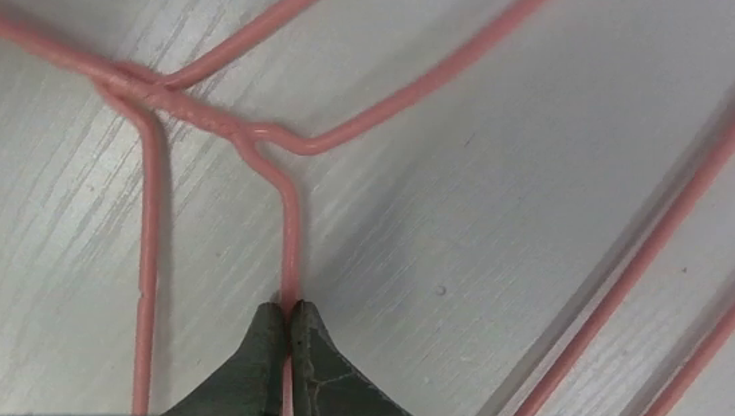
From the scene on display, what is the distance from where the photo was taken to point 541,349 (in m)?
0.154

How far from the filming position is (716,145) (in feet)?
0.481

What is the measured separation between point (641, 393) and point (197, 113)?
13.4 cm

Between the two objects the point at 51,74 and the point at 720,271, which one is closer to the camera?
the point at 51,74

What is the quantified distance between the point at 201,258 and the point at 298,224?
26mm

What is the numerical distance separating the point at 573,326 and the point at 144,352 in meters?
0.112

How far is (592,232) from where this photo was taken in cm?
14.9

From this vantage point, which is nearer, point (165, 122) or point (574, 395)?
point (165, 122)

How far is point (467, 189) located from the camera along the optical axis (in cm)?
14.5

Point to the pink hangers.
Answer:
[148, 232]

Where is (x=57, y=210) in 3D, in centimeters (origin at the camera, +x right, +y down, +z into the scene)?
(-7.9, 0.0, 13.9)

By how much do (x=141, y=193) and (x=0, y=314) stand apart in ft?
0.173

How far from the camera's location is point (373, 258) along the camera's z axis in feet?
0.480

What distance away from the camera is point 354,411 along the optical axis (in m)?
0.079

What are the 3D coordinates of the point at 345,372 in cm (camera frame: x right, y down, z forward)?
(-0.4, 2.7, 9.5)

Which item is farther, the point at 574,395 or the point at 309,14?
the point at 574,395

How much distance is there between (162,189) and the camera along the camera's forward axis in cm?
13.9

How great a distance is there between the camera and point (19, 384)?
0.146 m
